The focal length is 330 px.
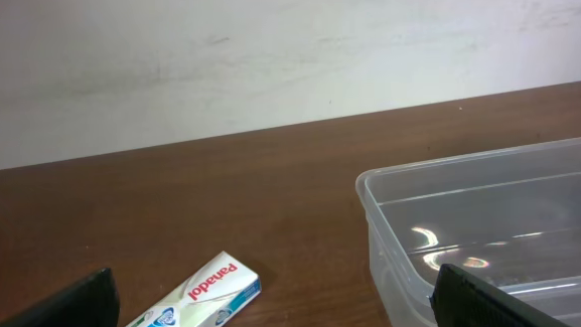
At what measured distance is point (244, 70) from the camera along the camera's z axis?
56.9cm

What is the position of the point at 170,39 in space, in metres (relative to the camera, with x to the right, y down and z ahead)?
(-0.197, -0.203, 0.531)

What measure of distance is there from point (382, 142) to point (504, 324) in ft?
1.549

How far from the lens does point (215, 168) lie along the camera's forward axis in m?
0.510

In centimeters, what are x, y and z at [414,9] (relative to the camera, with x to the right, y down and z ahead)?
(20.8, -26.0, 55.8)

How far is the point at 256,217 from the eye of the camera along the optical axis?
39.3cm

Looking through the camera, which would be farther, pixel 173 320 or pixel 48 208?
pixel 48 208

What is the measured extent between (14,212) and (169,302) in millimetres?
369

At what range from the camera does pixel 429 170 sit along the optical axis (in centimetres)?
27.2

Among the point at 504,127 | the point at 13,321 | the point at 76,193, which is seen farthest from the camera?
the point at 504,127

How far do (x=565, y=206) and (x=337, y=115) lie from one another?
387 millimetres

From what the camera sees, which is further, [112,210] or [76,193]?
[76,193]

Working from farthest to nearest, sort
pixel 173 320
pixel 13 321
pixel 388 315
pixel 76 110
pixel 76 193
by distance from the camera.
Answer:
pixel 76 110
pixel 76 193
pixel 388 315
pixel 173 320
pixel 13 321

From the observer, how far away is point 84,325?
0.252ft

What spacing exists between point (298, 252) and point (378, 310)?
0.319ft

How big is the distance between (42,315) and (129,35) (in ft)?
1.821

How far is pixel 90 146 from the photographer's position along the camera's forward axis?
0.596m

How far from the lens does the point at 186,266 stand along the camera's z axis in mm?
335

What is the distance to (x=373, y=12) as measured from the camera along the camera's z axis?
55.2cm

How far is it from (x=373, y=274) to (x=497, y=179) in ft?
0.444

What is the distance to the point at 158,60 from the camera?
1.782 ft

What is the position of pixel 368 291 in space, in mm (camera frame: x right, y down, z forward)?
(67, 112, 286)

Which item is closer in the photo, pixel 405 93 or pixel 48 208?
pixel 48 208
